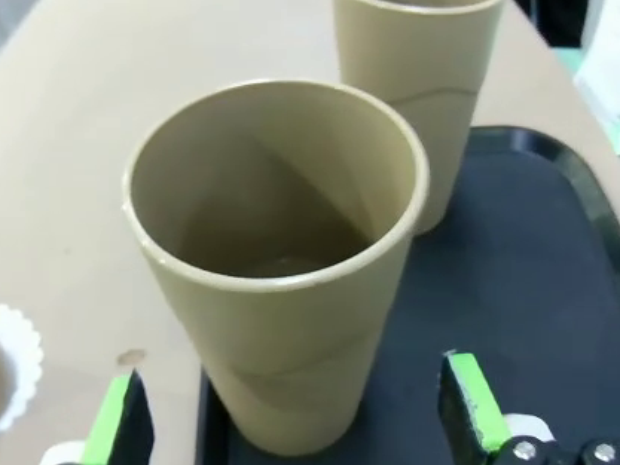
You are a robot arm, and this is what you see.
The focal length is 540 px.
Of the surface at x=202, y=427 and the surface at x=119, y=287, the camera is farther from the surface at x=119, y=287.
Of the surface at x=286, y=88 and the surface at x=40, y=294, the shallower in depth is the surface at x=286, y=88.
The depth at the surface at x=336, y=107 is 18cm.
Of the surface at x=15, y=147 and the surface at x=387, y=80, the one nearer the lens is the surface at x=387, y=80.
The real-world distance between the surface at x=119, y=287 and the surface at x=286, y=88 is approximately 20cm.
A string stretched from the surface at x=40, y=294 to the surface at x=202, y=427 would measure 15cm.
